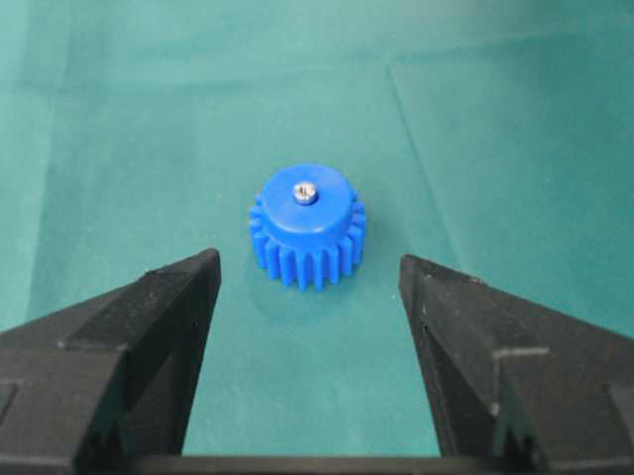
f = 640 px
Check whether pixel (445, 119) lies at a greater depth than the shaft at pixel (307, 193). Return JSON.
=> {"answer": true}
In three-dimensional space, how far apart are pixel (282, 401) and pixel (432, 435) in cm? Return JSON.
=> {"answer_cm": 7.4}
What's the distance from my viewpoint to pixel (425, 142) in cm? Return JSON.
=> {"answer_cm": 42.5}
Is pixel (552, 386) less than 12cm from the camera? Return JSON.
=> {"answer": true}
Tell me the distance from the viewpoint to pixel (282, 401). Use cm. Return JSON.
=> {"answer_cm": 32.0}
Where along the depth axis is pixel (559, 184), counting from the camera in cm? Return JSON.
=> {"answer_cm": 40.0}
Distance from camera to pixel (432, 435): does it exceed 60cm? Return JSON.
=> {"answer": false}
